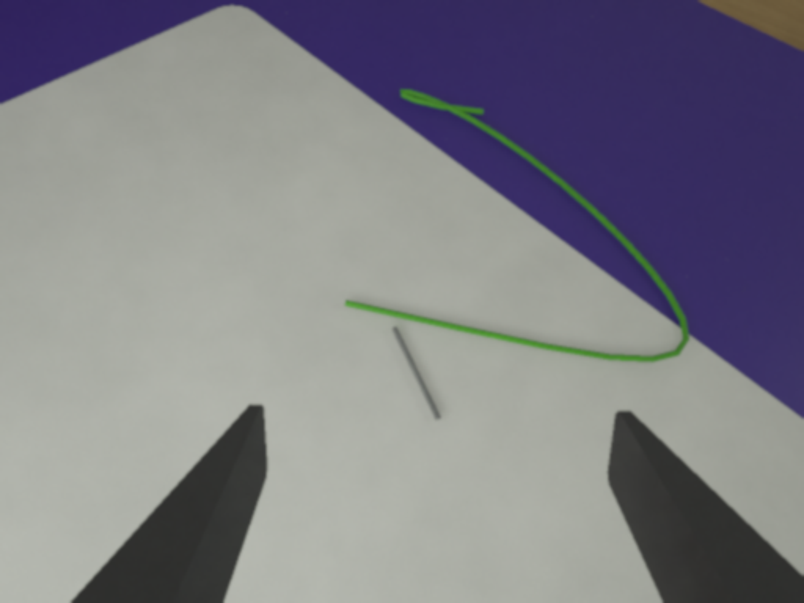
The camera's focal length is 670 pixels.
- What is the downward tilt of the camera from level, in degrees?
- 56°
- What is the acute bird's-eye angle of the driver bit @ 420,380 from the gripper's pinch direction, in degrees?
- 65°
